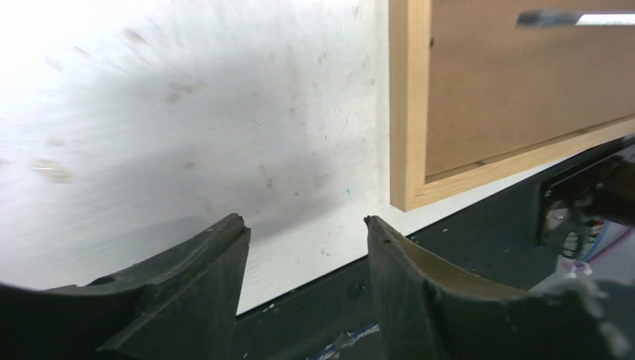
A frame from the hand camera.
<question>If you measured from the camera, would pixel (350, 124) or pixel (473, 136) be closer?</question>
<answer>pixel (350, 124)</answer>
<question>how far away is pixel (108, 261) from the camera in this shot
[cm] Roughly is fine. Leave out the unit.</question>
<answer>15</answer>
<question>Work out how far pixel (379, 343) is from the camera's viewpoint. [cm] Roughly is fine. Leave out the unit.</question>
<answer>25</answer>
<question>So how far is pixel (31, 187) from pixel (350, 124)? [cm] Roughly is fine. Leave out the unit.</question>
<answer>15</answer>
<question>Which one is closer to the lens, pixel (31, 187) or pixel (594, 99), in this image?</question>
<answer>pixel (31, 187)</answer>
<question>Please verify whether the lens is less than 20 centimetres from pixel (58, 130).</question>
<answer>Yes</answer>
